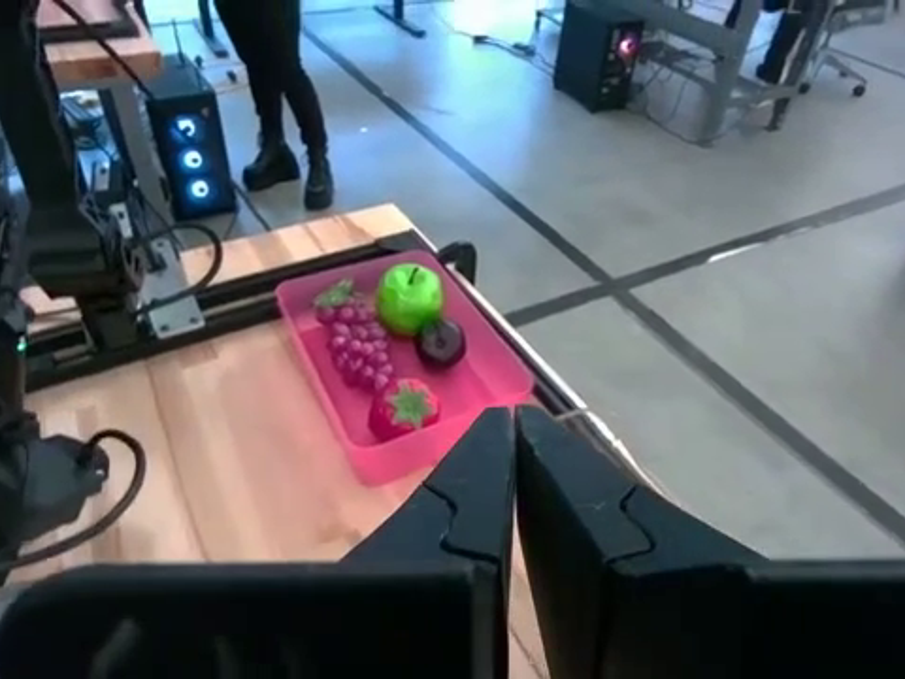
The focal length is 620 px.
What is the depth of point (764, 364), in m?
1.996
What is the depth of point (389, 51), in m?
4.116
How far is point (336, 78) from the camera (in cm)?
370.6
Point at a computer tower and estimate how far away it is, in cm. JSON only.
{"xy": [602, 29], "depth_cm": 325.0}
